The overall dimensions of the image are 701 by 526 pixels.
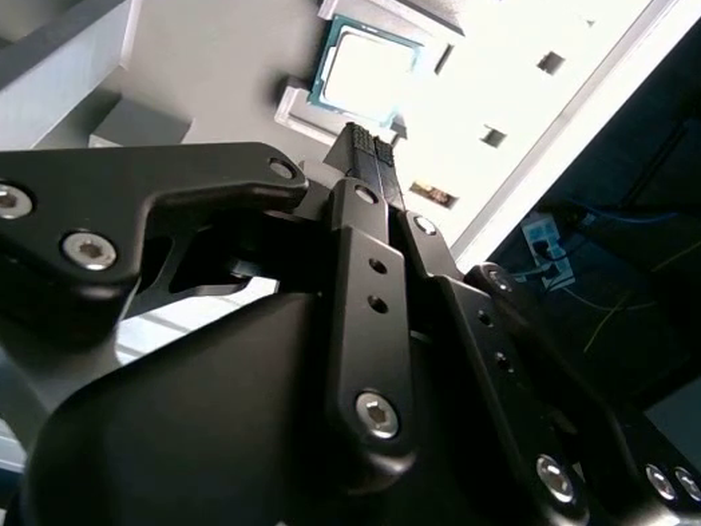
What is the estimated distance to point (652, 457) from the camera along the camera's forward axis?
3.87 inches

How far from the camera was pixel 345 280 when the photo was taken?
0.304 feet

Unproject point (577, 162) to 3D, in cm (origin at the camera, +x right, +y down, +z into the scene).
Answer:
(48.9, -21.6, 117.4)

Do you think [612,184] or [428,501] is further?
[612,184]

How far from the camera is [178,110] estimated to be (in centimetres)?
24.1

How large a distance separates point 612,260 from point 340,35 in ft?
4.215

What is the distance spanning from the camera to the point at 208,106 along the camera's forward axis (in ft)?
0.788

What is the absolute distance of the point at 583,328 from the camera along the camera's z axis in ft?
4.899

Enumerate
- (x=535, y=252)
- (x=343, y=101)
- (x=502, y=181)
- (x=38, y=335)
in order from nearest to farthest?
(x=38, y=335) < (x=343, y=101) < (x=502, y=181) < (x=535, y=252)

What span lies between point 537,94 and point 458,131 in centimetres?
3.8

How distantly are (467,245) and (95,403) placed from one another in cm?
25.9

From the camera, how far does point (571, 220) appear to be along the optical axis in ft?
4.142

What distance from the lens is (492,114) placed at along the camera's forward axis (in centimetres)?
25.1

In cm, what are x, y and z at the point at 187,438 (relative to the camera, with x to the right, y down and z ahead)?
(-1.9, 2.1, 6.2)

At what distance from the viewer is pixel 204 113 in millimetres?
242

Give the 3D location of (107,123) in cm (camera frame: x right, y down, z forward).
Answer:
(-10.1, -5.8, 21.7)

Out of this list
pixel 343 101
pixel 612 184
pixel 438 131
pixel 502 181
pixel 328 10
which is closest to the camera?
pixel 328 10

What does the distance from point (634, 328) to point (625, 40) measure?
4.721 ft

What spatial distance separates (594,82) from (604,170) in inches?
41.40

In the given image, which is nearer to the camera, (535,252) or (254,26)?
(254,26)

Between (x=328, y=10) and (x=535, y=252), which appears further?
(x=535, y=252)

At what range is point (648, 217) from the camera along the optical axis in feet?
4.027
